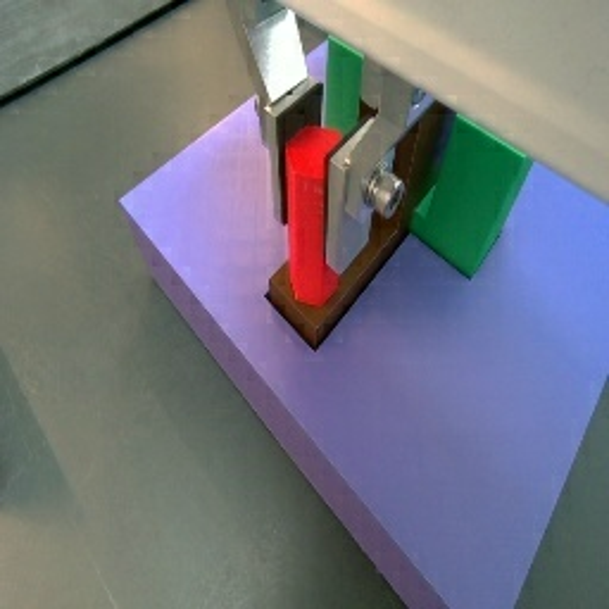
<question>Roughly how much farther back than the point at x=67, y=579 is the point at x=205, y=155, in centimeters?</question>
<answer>The distance from the camera to the point at x=205, y=155 exceeds that to the point at x=67, y=579 by 5 centimeters.</answer>
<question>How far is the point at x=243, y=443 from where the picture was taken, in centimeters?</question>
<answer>Judging by eye, the point at x=243, y=443 is 20 centimeters from the camera.</answer>
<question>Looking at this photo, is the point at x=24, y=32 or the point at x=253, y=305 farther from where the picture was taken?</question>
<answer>Looking at the point at x=24, y=32 and the point at x=253, y=305, the one further back is the point at x=24, y=32.</answer>
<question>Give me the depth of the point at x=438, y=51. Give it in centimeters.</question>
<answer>The camera sees the point at x=438, y=51 at a depth of 7 centimeters.</answer>
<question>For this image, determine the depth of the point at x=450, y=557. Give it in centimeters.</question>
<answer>The distance between the lens and the point at x=450, y=557 is 13 centimeters.</answer>
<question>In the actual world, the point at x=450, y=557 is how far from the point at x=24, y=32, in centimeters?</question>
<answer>Straight-line distance, the point at x=450, y=557 to the point at x=24, y=32: 46 centimeters.</answer>
